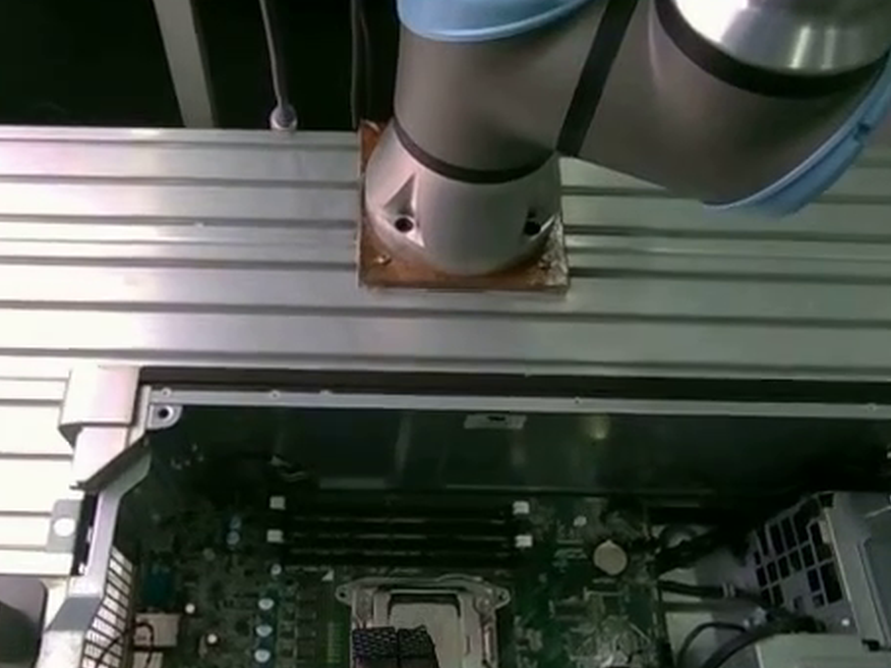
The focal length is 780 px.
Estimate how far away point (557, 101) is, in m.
0.432
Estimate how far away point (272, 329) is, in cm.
56.9
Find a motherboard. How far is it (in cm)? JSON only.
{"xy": [534, 594], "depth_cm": 46.2}
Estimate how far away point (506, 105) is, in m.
0.447
